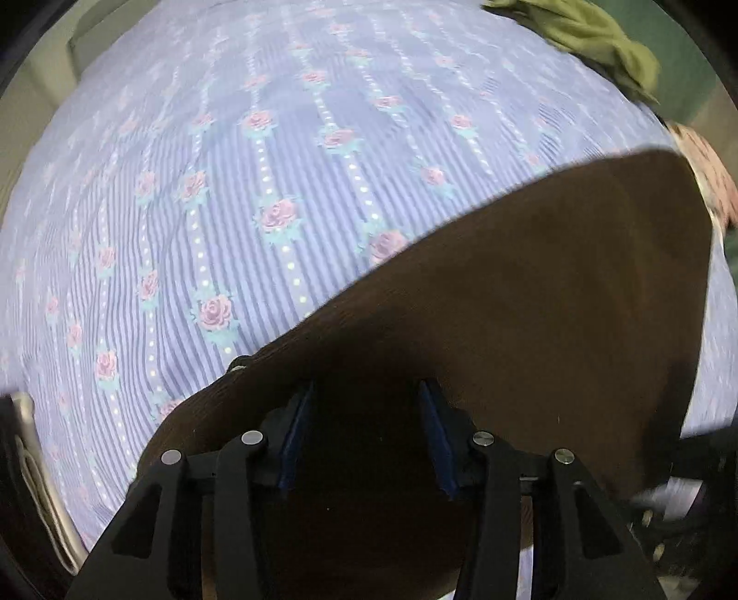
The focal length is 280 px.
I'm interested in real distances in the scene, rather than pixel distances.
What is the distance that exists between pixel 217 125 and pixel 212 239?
4.43 inches

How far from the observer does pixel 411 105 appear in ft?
0.583

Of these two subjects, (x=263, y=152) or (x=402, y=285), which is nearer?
(x=402, y=285)

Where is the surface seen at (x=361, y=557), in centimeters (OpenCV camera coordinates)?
(-0.2, 9.4, 7.9)

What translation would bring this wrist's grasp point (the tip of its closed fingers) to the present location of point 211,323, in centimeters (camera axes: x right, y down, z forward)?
(-8.4, -2.9, 0.9)

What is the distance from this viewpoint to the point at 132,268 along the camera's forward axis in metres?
0.146

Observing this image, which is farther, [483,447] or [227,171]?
[227,171]

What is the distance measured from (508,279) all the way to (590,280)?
0.063 meters

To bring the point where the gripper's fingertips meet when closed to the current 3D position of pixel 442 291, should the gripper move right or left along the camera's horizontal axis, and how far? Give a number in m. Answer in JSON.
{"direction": "right", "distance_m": 0.034}

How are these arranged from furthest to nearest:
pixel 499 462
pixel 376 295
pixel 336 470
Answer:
pixel 376 295 → pixel 336 470 → pixel 499 462

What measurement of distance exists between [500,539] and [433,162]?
190 mm

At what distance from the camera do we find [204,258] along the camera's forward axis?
146 millimetres

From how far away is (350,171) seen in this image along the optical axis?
0.521 ft

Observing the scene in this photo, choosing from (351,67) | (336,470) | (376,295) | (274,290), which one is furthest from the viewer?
(351,67)

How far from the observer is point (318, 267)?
0.480 feet

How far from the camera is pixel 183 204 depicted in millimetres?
154

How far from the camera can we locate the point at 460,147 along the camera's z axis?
0.169 meters

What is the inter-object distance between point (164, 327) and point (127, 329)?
0.036 metres

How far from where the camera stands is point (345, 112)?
172mm

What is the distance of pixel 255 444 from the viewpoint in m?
0.068

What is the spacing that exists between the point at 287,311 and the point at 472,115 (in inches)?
8.15

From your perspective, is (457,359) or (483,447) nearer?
(483,447)

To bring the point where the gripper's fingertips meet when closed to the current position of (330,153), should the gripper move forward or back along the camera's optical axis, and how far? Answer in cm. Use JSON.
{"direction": "forward", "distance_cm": 3.1}

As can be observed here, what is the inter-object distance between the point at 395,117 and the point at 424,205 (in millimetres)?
82

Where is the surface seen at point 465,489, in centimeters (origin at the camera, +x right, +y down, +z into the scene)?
(2.6, 4.5, 6.0)

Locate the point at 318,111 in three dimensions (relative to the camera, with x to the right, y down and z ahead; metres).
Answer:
(-0.035, -0.150, 0.172)

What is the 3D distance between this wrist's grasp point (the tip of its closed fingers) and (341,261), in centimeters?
6.5
